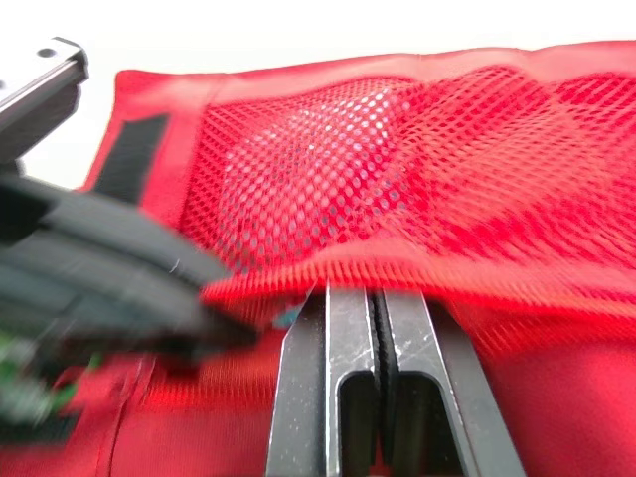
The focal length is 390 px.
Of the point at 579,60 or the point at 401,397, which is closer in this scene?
the point at 401,397

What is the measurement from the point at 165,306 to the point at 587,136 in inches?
4.85

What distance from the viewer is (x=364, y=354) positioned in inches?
2.43

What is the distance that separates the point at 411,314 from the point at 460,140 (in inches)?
2.86

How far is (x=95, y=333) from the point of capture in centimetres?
8.9

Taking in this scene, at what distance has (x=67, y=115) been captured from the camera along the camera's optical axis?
0.125 m

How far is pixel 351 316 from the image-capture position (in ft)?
0.220

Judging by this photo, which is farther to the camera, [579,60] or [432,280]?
[579,60]

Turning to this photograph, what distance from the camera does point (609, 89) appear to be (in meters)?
0.123

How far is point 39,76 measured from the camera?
0.112m

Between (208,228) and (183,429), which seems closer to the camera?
(183,429)

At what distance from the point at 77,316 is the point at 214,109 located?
0.341 feet

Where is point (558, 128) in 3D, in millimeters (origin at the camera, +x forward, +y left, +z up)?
(114, -71, 32)

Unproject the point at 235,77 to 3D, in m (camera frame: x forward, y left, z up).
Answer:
(0.174, 0.038, 0.071)

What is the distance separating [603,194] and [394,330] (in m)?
0.073

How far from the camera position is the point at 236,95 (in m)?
0.166

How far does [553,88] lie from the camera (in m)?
0.126

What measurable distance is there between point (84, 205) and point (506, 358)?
0.104m

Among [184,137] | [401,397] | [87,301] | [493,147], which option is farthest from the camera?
[184,137]

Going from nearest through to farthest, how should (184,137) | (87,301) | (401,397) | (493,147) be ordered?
(401,397) → (87,301) → (493,147) → (184,137)

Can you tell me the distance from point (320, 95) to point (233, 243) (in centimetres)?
7.0

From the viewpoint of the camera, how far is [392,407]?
2.47 inches

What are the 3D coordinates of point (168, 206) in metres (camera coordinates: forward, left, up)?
(0.134, 0.052, 0.010)
